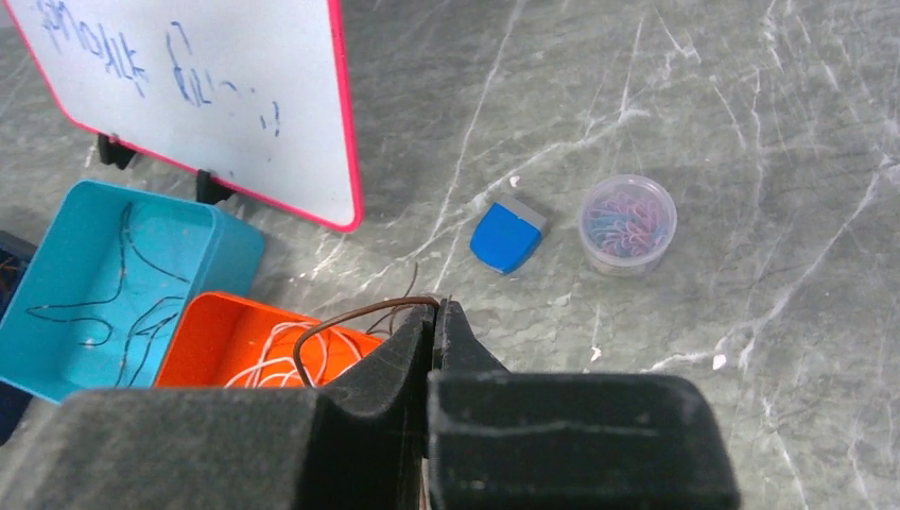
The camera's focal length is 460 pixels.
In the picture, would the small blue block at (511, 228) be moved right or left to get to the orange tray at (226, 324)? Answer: Left
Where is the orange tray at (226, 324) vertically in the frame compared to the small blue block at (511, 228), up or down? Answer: Down
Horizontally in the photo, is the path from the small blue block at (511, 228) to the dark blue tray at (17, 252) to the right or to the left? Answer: Left
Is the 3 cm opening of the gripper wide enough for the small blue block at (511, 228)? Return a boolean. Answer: False
